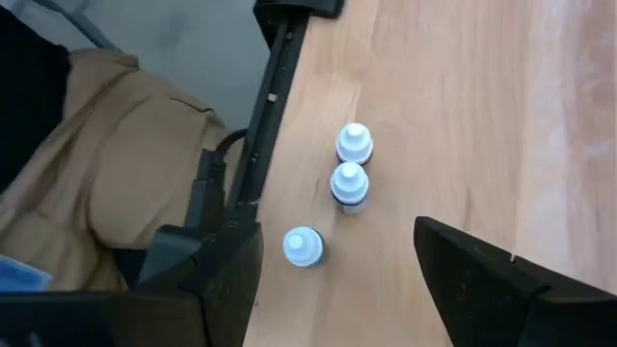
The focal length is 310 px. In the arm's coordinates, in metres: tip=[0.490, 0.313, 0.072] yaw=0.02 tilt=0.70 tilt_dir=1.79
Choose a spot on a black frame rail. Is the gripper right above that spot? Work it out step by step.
Black frame rail: pixel (275, 88)
Going straight down, the gripper lands at: (349, 246)
Error right in the picture ≈ -0.043 m
Error up in the picture ≈ 0.101 m
Picture right, in the arm's axes = (cos(yaw), sin(yaw)) = (cos(0.02), sin(0.02)) = (1.000, 0.020)
Picture up, in the arm's axes = (-sin(yaw), cos(yaw)) = (-0.020, 1.000)
Move = error right * picture right + error up * picture up = -0.043 * (1.000, 0.020) + 0.101 * (-0.020, 1.000) = (-0.045, 0.100) m
Goal = tip + move = (0.490, 0.313) + (-0.045, 0.100) = (0.445, 0.413) m
Distance to move = sqrt((-0.045)^2 + 0.100^2) = 0.110 m
Lined up (within 0.02 m)? 0.110 >= 0.02, so no
